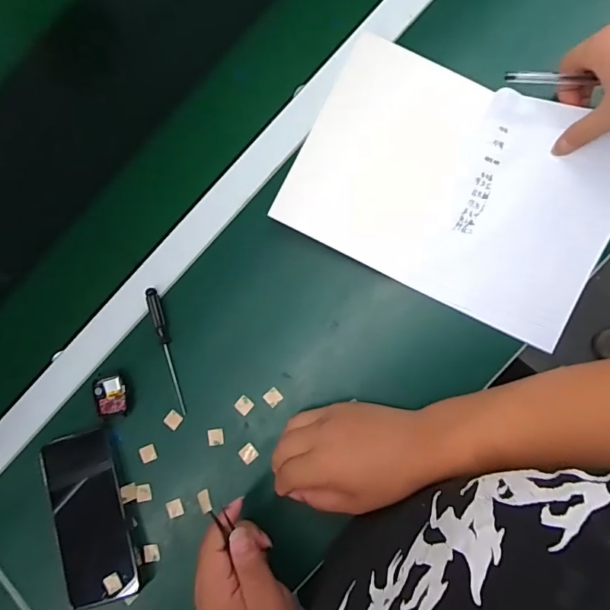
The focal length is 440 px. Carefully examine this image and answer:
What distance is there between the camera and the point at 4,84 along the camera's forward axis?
595 mm

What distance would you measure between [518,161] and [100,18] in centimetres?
66.7

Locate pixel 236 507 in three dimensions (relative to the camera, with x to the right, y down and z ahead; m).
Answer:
(-0.058, 0.172, 0.376)

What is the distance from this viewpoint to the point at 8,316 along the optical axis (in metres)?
0.552

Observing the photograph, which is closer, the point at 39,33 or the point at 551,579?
the point at 551,579

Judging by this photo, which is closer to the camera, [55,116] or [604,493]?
[604,493]

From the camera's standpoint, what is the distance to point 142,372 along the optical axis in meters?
0.458

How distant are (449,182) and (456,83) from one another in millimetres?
98

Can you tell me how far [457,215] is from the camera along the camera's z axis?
0.421 meters

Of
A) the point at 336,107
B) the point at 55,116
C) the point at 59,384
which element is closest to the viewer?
the point at 336,107

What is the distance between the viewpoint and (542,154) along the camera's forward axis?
406mm

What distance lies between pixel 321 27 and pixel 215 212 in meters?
0.229

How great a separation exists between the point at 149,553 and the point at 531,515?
1.212 ft

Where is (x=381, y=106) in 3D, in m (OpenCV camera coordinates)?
(0.077, -0.199, 0.433)

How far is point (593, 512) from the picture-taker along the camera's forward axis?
222mm

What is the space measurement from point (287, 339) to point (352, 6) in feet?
1.189

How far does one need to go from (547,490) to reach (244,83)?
0.455 m

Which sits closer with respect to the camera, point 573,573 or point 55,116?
point 573,573

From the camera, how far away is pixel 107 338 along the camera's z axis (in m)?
0.471

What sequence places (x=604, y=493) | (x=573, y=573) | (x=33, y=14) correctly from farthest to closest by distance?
(x=33, y=14) > (x=604, y=493) > (x=573, y=573)

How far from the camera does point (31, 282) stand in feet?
1.794

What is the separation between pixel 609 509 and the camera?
0.219 meters

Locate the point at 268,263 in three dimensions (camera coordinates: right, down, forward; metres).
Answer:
(-0.038, -0.043, 0.449)
